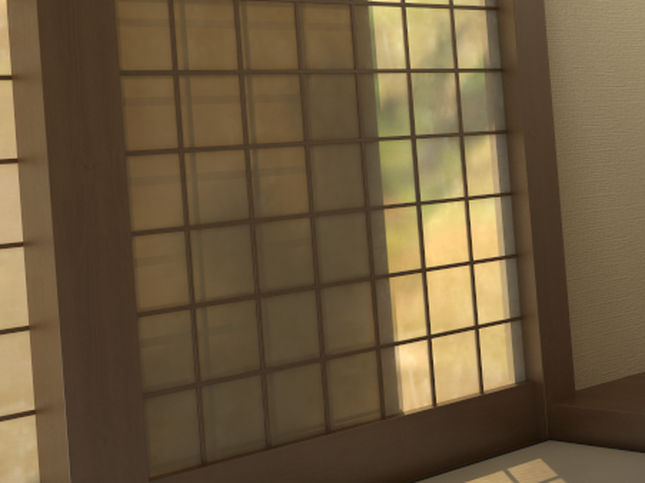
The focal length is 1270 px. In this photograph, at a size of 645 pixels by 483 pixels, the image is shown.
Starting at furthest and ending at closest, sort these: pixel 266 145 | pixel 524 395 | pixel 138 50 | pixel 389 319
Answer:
pixel 524 395
pixel 389 319
pixel 266 145
pixel 138 50

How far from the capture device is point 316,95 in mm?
4443

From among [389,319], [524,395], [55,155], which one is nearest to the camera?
[55,155]

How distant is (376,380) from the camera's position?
15.1ft

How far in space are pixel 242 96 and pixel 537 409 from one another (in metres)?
1.81

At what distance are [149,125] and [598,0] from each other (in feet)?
7.65

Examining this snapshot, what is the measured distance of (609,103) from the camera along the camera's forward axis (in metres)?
5.45

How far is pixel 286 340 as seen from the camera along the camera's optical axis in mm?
4357

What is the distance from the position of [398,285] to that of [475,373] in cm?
53

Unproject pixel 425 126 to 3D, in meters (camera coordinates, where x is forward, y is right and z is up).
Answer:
(4.77, 0.39, 0.44)

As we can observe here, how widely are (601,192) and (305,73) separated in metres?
1.65

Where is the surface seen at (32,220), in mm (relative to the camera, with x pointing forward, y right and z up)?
(3808, -849, 65)

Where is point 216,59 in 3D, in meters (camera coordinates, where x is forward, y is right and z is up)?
(4.18, -0.35, 0.60)

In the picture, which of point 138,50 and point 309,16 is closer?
point 138,50

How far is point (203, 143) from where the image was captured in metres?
4.15

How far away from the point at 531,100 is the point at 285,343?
147 centimetres

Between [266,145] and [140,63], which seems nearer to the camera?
[140,63]

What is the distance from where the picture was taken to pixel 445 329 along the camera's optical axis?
4.83 metres

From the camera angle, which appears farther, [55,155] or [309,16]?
[309,16]

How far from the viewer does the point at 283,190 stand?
4.35 metres

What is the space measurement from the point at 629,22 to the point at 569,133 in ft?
2.23

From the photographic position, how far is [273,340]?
14.2 ft

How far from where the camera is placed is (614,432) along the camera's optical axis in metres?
4.81
